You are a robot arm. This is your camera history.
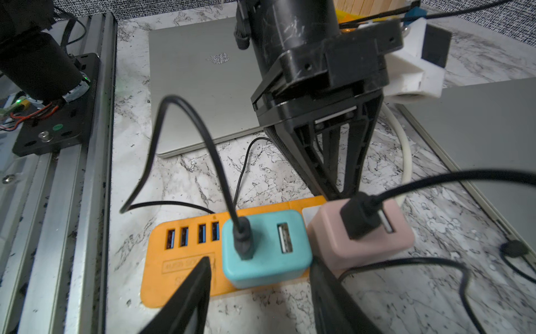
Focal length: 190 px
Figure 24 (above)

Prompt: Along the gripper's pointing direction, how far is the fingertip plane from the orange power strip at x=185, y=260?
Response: 2.0 cm

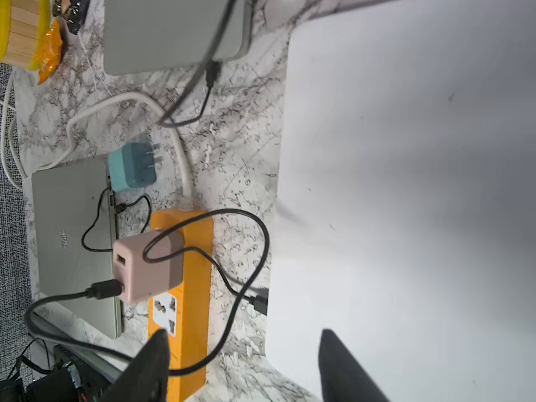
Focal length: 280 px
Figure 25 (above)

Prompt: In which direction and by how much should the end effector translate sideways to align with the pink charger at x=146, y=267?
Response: 7.2 cm to the left

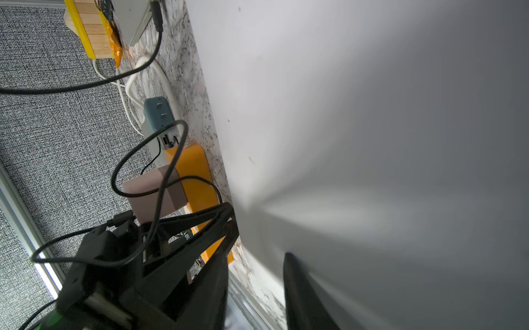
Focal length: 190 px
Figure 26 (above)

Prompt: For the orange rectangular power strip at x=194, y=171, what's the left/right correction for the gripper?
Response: 6.8 cm to the left

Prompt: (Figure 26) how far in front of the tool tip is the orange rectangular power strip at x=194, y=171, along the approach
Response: 10.6 cm

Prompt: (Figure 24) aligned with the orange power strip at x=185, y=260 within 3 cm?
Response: no

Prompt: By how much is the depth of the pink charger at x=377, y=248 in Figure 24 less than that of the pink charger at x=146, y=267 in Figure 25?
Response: 11.5 cm

